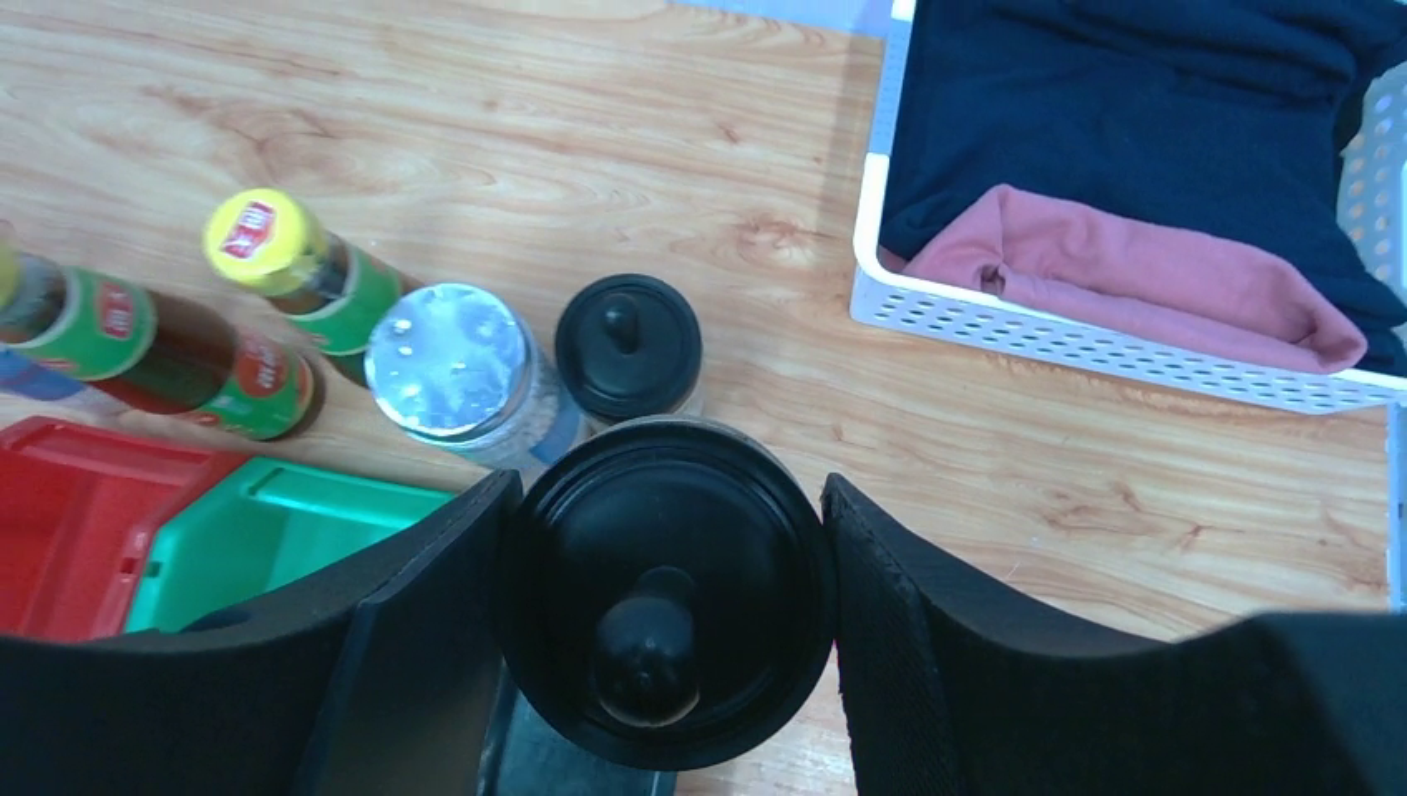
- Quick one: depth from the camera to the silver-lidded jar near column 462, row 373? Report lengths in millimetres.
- 250 millimetres
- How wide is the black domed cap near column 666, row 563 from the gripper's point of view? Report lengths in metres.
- 0.06 metres
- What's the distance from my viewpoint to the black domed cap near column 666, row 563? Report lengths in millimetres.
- 122 millimetres
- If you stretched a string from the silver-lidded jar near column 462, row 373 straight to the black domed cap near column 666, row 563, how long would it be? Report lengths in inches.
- 6 inches
